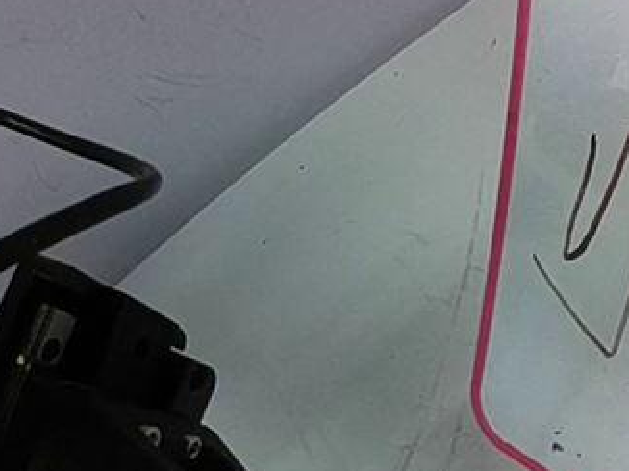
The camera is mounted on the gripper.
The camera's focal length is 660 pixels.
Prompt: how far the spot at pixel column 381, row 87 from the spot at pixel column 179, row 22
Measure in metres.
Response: The distance is about 0.199 m.

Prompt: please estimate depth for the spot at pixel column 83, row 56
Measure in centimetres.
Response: I'd say 54.5 cm.

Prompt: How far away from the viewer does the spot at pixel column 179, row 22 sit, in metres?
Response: The spot at pixel column 179, row 22 sits about 0.568 m away.

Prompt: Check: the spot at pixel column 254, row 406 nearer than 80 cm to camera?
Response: yep

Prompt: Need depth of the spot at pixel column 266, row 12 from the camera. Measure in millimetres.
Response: I'd estimate 599 mm.

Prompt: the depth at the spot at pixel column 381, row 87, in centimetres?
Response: Roughly 62.5 cm.

